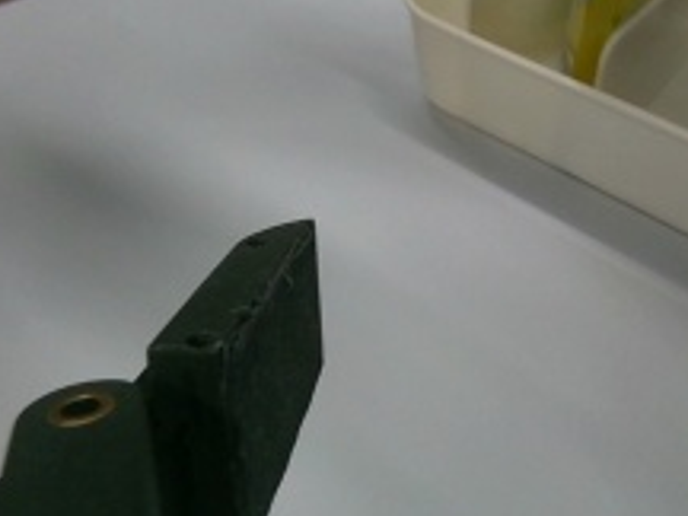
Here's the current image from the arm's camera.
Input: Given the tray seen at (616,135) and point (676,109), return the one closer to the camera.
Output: The tray seen at (616,135) is the nearer one.
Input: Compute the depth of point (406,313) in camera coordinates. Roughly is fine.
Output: It's roughly 22 cm from the lens.
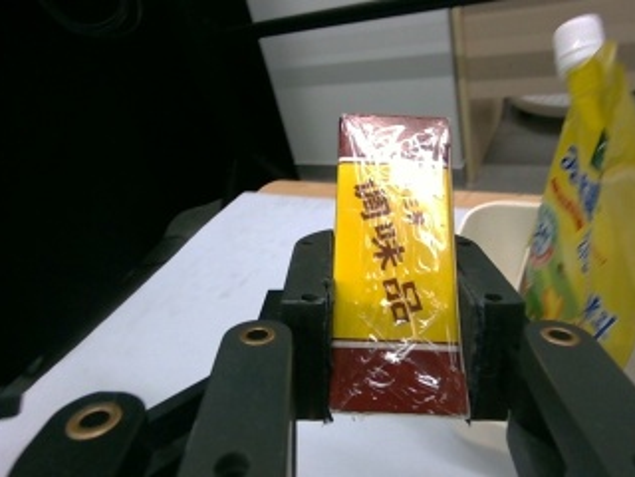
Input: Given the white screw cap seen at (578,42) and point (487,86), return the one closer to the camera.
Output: The white screw cap seen at (578,42) is the nearer one.
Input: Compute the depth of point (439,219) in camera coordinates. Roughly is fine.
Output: It's roughly 9 cm from the lens.
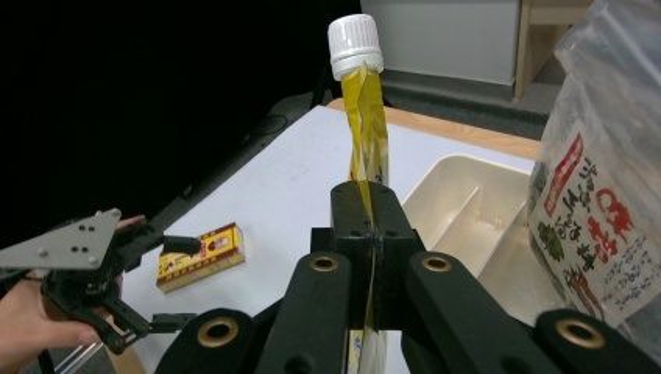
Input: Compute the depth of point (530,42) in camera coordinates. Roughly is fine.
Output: It's roughly 135 cm from the lens.
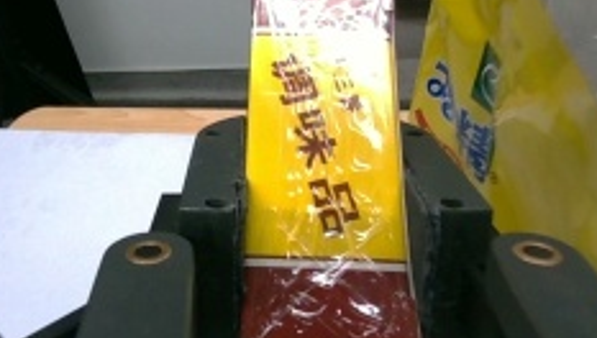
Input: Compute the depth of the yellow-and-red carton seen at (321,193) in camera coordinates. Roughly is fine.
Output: It's roughly 9 cm from the lens.
